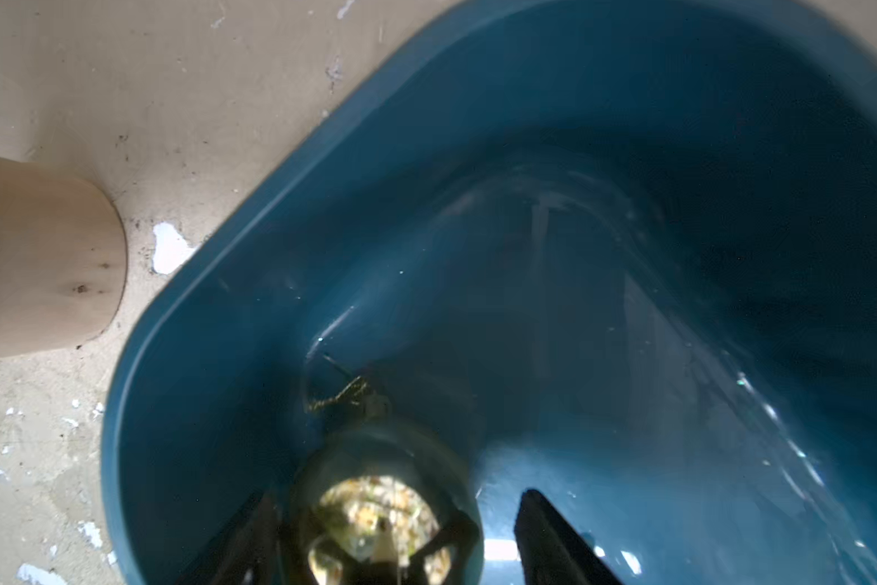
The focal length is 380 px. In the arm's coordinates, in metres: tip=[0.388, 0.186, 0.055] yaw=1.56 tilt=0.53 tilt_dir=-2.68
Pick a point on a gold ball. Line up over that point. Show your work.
Gold ball: at (380, 541)
Where the gripper would land: (396, 514)
Offset right in the image ≈ -0.001 m
Offset up in the image ≈ 0.000 m
Image right, in the arm's axes = (cos(yaw), sin(yaw)) = (cos(1.56), sin(1.56)) = (0.011, 1.000)
Image up, in the arm's axes = (-sin(yaw), cos(yaw)) = (-1.000, 0.011)
Move = offset right × image right + offset up × image up = -0.001 × (0.011, 1.000) + 0.000 × (-1.000, 0.011) = (0.000, -0.001) m
New position = tip + move = (0.388, 0.186) + (0.000, -0.001) = (0.388, 0.185) m
Length of the move = √(0.000² + (-0.001)²) = 0.001 m
Lined up before the move (within 0.02 m)? 0.001 < 0.02, so yes
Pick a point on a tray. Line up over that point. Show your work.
Tray: at (266, 244)
Where the gripper would land: (396, 514)
Offset right in the image ≈ -0.027 m
Offset up in the image ≈ 0.062 m
Image right, in the arm's axes = (cos(yaw), sin(yaw)) = (cos(1.56), sin(1.56)) = (0.011, 1.000)
Image up, in the arm's axes = (-sin(yaw), cos(yaw)) = (-1.000, 0.011)
Move = offset right × image right + offset up × image up = -0.027 × (0.011, 1.000) + 0.062 × (-1.000, 0.011) = (-0.062, -0.026) m
New position = tip + move = (0.388, 0.186) + (-0.062, -0.026) = (0.326, 0.160) m
Length of the move = √((-0.062)² + (-0.026)²) = 0.067 m
Lined up before the move (within 0.02 m)? 0.067 ≥ 0.02, so no
